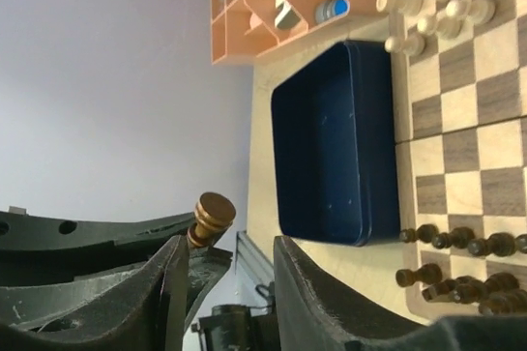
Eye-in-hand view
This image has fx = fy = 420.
(1) The blue box at 334,127 sits on which side of the fingers, left or right?
Solution: right
(2) Relative to where the hand is now, is the board at 515,102 left or right?
Solution: right
(3) Along the approach axis only, how far from the fingertips to the board at 515,102 in inches?
Solution: roughly 4.6 inches
